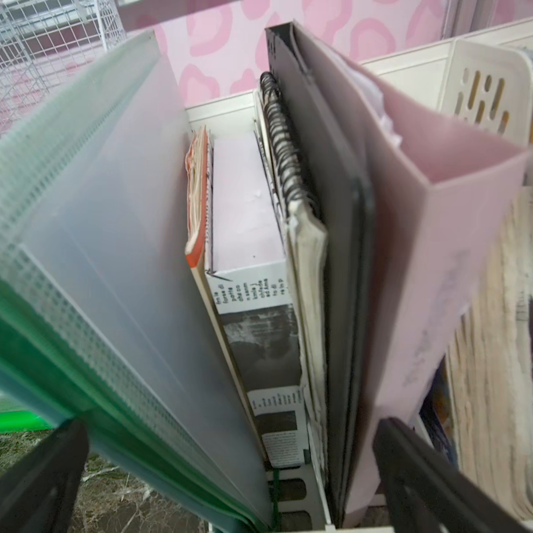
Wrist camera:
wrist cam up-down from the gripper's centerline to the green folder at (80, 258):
Up by 0.057 m.
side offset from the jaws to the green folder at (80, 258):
Left by 0.037 m.
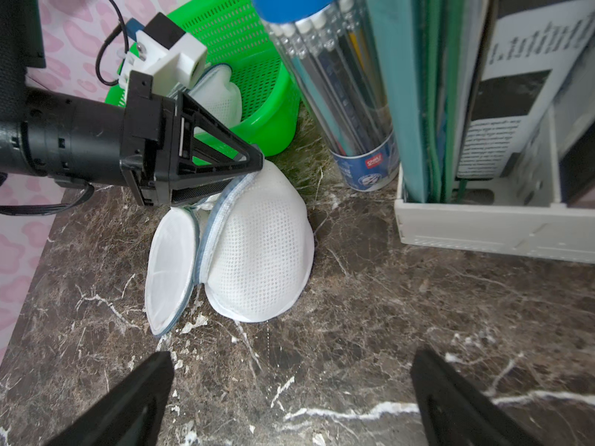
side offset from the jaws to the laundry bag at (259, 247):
Left by 0.030 m.
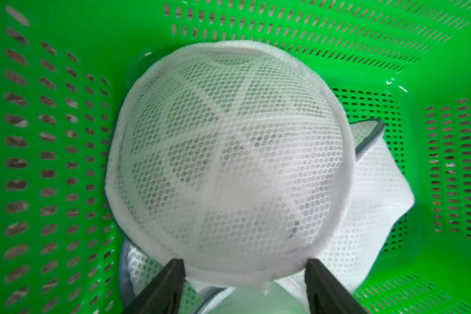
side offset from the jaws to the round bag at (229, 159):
Left by 0.008 m.
